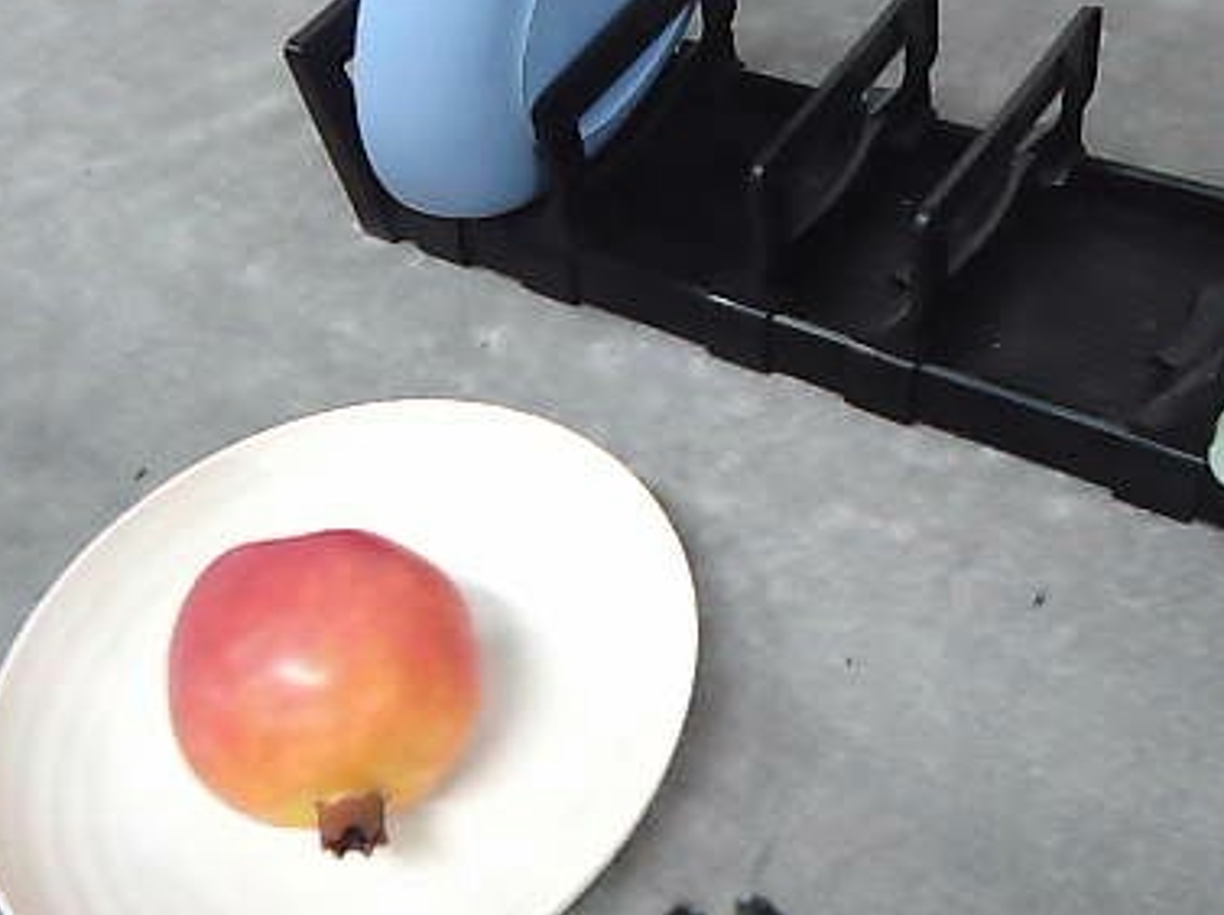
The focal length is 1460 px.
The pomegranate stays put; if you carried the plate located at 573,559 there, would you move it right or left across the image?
Left
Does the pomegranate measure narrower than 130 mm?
Yes
